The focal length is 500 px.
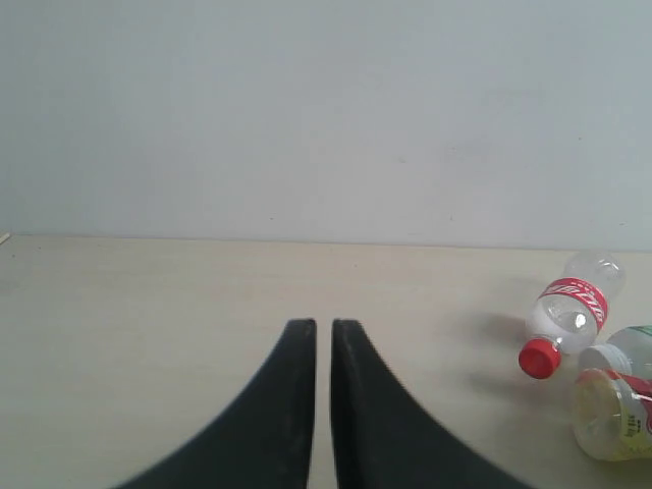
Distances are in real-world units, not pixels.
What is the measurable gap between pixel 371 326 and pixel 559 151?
34.1cm

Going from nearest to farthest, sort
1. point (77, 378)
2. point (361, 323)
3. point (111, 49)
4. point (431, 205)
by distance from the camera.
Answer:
point (77, 378), point (361, 323), point (111, 49), point (431, 205)

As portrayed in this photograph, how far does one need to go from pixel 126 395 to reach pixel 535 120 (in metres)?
0.54

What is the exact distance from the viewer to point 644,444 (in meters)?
0.35

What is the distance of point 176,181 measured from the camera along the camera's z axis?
65.9 centimetres

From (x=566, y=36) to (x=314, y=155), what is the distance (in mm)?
321

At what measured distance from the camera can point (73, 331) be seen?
19.70 inches

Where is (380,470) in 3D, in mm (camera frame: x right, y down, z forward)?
(7, 30, 62)

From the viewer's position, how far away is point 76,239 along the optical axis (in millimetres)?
690

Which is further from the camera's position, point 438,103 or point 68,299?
point 438,103

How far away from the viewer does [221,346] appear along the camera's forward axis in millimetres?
487

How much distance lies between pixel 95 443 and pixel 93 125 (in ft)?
1.28

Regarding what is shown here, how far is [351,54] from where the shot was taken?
1.906 ft

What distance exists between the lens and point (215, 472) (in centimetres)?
6.0

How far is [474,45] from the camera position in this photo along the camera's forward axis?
1.898ft

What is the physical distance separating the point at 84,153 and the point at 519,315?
0.56 metres

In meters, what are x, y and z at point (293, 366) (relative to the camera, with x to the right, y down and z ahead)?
(-0.006, 0.026, 0.092)

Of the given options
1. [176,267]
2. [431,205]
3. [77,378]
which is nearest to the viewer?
[77,378]

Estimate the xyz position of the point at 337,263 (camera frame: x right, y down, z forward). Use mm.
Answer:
(18, 55, 659)

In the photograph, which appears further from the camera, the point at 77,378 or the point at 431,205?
the point at 431,205

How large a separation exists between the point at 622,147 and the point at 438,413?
1.451 ft

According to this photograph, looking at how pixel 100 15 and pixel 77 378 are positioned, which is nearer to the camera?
pixel 77 378

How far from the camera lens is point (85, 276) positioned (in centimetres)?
60.0
